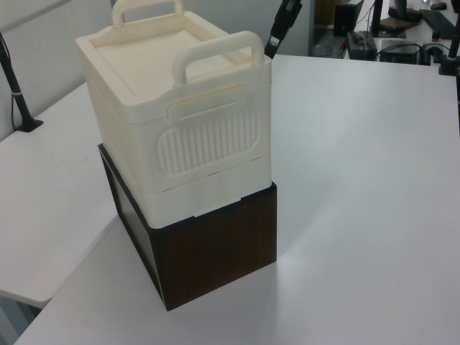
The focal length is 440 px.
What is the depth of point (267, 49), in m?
0.807
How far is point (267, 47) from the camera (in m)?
0.806
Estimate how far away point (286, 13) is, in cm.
74.0
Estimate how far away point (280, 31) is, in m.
0.777
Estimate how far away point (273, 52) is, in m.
0.813
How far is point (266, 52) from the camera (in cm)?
81.0
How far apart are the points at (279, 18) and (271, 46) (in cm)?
6.2
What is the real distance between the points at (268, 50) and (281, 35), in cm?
3.9
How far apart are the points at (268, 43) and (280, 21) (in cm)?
6.1
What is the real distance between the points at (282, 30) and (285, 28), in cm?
1.5
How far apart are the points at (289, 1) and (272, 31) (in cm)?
5.9
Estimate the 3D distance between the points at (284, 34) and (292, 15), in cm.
4.3
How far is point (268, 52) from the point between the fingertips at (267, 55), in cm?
1.4
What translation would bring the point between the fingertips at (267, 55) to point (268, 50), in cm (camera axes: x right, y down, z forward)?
0.0, -0.5, -1.6
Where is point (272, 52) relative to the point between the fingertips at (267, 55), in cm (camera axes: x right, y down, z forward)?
0.7, -0.1, -1.6
